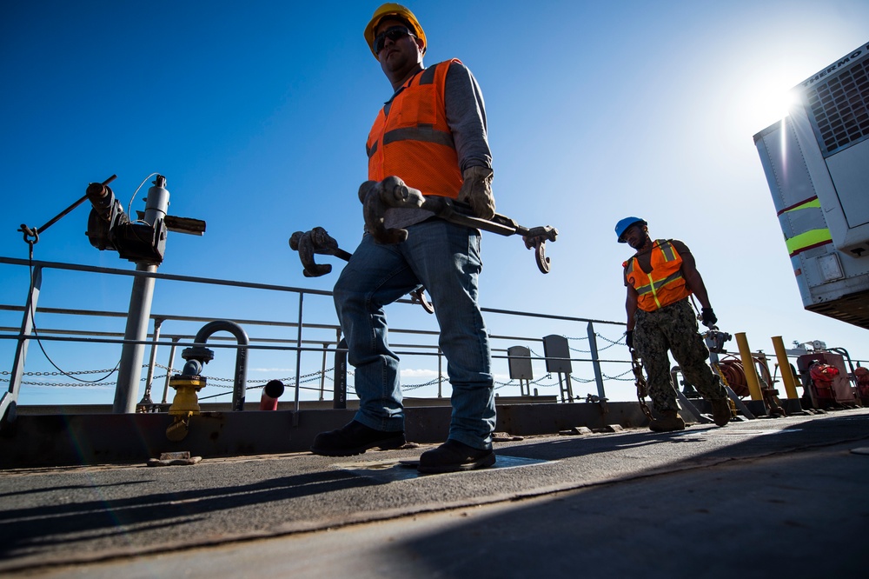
What's the depth of the vertical metal post near column 138, row 310 in this frame, in metres?
4.34 meters
What's the depth of the leather work glove near column 478, row 191 in this frame, in metres?
1.91 meters
What's the depth of the work boot near column 355, row 440 in this frame, in metres?
1.85 meters
What's the depth of the blue jeans in this frame, in metres?
1.84 meters
What's the depth of the spot at column 135, row 429 in this frame, in metres?
2.57 meters
What's the depth of the spot at column 130, row 445 in this frame, in metres?
2.55 meters
Give me the depth of the spot at column 680, row 273. Report lengths in metres.
3.73 meters
Camera-to-spot at column 861, row 175 range, in metres?
3.52 meters
